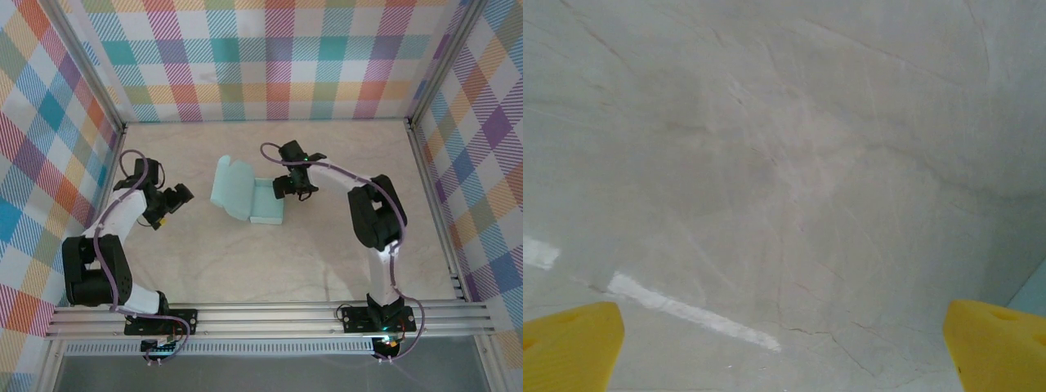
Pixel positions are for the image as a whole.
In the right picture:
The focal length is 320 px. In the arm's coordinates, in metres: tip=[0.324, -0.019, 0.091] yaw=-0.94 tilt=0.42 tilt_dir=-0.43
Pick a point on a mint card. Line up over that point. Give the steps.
Mint card: pixel (1040, 288)
Going straight down, the gripper lands at: (728, 233)
Gap right in the image ~ 0.240 m
Gap up in the image ~ -0.076 m
Image right, in the arm's axes = (cos(yaw), sin(yaw)) = (cos(-0.94), sin(-0.94)) = (0.590, -0.808)
Image up, in the arm's axes = (-sin(yaw), cos(yaw)) = (0.808, 0.590)
Move = gap right * image right + gap up * image up = 0.240 * (0.590, -0.808) + (-0.076) * (0.808, 0.590) = (0.080, -0.239) m
Goal = tip + move = (0.324, -0.019) + (0.080, -0.239) = (0.404, -0.258) m
Distance to move = sqrt(0.080**2 + (-0.239)**2) = 0.252 m
Lined up before the move (within 0.02 m)? 0.252 >= 0.02, so no
